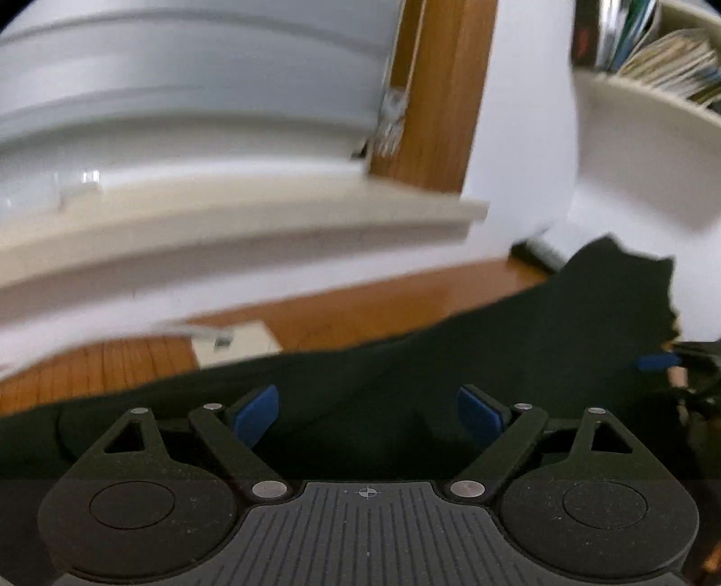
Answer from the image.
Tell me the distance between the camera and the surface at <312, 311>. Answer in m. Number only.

0.329

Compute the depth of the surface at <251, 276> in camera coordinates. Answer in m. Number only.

0.306

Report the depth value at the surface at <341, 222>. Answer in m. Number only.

0.296

